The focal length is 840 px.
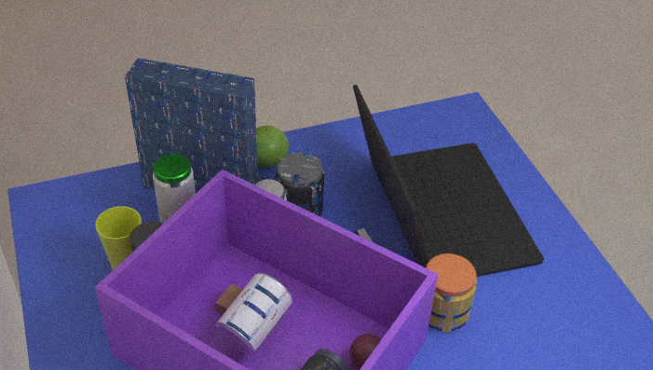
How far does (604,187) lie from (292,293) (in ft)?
5.30

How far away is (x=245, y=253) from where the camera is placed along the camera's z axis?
58.34 inches

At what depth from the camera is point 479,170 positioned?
64.67 inches

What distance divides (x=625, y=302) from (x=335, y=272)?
499 millimetres

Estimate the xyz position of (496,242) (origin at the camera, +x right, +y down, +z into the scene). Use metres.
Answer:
(0.302, 0.103, 1.507)

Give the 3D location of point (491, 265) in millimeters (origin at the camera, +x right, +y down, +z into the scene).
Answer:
(286, 139, 1470)

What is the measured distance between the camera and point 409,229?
142.0cm

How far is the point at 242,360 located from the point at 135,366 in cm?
16.6

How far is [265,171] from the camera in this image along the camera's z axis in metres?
1.64

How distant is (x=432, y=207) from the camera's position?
1565 millimetres

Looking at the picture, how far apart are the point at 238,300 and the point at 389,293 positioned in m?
0.23

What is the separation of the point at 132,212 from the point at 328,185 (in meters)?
0.39

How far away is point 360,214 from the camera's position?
5.128 feet

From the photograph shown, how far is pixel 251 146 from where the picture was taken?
1.48 meters

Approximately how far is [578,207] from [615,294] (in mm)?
1249

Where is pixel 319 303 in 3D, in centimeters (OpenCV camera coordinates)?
(-1.2, 19.8, 140.9)

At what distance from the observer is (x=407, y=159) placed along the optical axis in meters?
1.66

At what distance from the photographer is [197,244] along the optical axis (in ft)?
4.58
